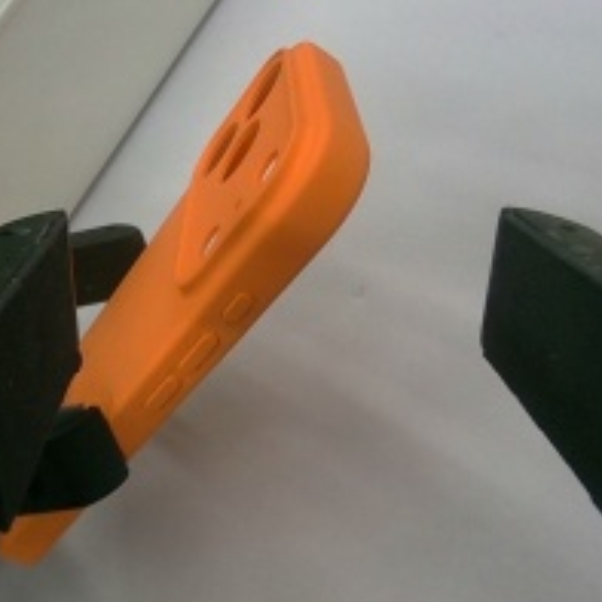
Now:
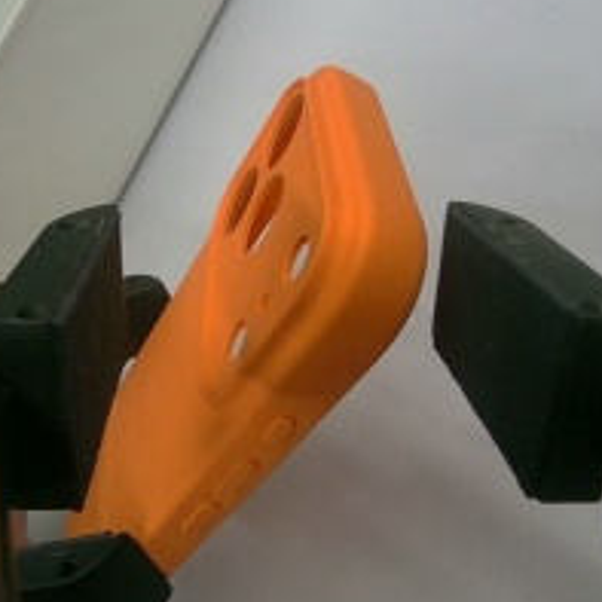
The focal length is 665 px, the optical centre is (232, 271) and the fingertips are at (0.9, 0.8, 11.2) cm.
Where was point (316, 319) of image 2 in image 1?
[276, 215]
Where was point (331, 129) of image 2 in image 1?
[303, 81]
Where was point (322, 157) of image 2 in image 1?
[294, 98]
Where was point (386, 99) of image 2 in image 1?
[350, 75]
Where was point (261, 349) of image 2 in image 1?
[228, 238]
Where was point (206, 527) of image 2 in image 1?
[167, 404]
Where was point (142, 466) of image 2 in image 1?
[114, 360]
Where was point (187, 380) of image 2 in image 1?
[164, 284]
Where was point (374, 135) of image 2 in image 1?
[337, 90]
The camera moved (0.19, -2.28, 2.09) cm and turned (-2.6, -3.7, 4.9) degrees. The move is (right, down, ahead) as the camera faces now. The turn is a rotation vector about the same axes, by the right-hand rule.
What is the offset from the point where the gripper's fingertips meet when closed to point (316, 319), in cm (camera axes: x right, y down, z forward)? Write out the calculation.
Same point in image 1: (276, 215)
Lens distortion: small
Without the rotation = (276, 215) rotated by (2.6, 3.7, -4.9) degrees = (313, 179)
Parallax in y = 179 − 319 = -140 px
Pixels from centre = 179 − 271 = -92 px
Depth = (focal length × move down − pixels from centre × move ahead) ÷ parallax = (665 × (-2.28) − (-92) × 2.09) ÷ (-140) = (-1516.2 − (-192.28)) ÷ (-140) = -1323.92 ÷ (-140) = 9.5 cm
Right of the camera = (x − centre x) × depth ÷ focal length = (316 − 232) × 9.5 ÷ 665 = 1.2 cm
Down from the camera = (y − centre y) × depth ÷ focal length = (319 − 271) × 9.5 ÷ 665 = 0.7 cm
Offset = (right, down, depth) − fingertips = (1.2, 0.7, 9.5) − (0.9, 0.8, 11.2) = (0.3, -0.1, -1.7) cm
Would closing now pinch that exact spot? yes
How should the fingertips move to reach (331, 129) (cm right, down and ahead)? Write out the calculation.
Same point in image 1: (303, 81)
Lens distortion: small
Without the rotation = (303, 81) rotated by (2.6, 3.7, -4.9) degrees = (330, 39)
Parallax in y = 39 − 129 = -90 px
Pixels from centre = 39 − 271 = -232 px
Depth = (focal length × move down − pixels from centre × move ahead) ÷ parallax = (665 × (-2.28) − (-232) × 2.09) ÷ (-90) = (-1516.2 − (-484.88)) ÷ (-90) = -1031.32 ÷ (-90) = 11.5 cm
Right of the camera = (x − centre x) × depth ÷ focal length = (331 − 232) × 11.5 ÷ 665 = 1.7 cm
Down from the camera = (y − centre y) × depth ÷ focal length = (129 − 271) × 11.5 ÷ 665 = -2.5 cm
Offset = (right, down, depth) − fingertips = (1.7, -2.5, 11.5) − (0.9, 0.8, 11.2) = (0.8, -3.3, 0.3) cm
Would closing now pinch that exact spot? no
